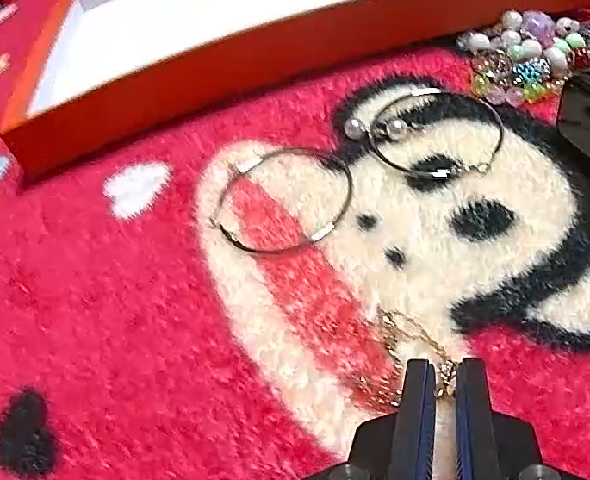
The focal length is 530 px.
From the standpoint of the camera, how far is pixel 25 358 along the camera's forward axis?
17.4 centimetres

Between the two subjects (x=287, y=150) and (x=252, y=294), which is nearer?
(x=252, y=294)

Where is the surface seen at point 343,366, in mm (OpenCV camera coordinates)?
(12, 34, 141)

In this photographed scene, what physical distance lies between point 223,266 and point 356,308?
1.90 inches

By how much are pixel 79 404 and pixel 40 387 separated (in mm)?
21

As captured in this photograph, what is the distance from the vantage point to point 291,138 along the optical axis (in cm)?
20.4

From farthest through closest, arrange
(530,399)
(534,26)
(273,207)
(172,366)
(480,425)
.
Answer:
(534,26) → (273,207) → (172,366) → (530,399) → (480,425)

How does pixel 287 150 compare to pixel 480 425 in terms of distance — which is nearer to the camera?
pixel 480 425

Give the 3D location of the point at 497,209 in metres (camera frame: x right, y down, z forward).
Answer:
(0.064, -0.010, 0.159)

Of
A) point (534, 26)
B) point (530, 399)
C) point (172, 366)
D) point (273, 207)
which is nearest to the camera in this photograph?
point (530, 399)

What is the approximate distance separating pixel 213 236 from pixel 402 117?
3.31 inches

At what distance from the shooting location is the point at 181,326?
0.164 meters

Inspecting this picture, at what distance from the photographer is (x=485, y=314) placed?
139 millimetres

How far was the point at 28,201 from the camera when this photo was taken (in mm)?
229

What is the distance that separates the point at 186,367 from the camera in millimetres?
154

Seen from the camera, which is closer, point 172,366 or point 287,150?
point 172,366

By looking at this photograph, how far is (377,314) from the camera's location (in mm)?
148

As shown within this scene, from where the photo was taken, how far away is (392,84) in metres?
0.211

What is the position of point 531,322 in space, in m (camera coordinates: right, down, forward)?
(0.064, 0.023, 0.133)

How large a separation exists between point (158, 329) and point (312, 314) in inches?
2.02

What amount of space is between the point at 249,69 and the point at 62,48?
0.166m

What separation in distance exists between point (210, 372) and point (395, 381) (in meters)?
0.054

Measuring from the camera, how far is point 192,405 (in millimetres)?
146
